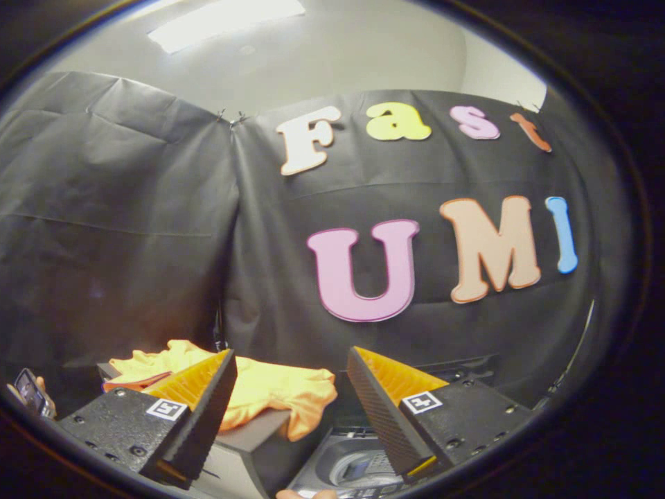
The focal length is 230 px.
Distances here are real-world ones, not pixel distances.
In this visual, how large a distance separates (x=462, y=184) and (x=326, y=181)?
413 millimetres

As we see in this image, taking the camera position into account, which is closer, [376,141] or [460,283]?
[460,283]

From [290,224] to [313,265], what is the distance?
0.16m

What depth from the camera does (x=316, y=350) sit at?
1.959ft

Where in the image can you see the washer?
(355,468)

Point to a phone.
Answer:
(31,391)

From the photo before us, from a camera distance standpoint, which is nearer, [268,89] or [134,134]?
[134,134]

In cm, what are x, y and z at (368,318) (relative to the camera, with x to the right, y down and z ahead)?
(9.9, 20.6, 57.1)

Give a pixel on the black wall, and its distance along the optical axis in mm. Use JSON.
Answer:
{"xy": [109, 229], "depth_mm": 338}

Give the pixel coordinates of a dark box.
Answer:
[254,436]

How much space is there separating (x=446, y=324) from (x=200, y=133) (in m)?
1.06

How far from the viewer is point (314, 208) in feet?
2.17

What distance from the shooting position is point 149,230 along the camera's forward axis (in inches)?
17.28

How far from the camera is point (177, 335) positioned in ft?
1.55

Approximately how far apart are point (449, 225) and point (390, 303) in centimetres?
28.4

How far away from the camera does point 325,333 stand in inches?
23.57

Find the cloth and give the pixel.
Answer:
(261, 391)

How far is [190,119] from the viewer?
0.59 m

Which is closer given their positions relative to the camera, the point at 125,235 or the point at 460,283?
the point at 125,235

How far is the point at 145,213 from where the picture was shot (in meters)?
0.43

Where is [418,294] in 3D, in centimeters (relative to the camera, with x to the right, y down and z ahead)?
(22.6, 12.9, 54.7)

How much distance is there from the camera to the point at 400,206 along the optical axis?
1.953ft
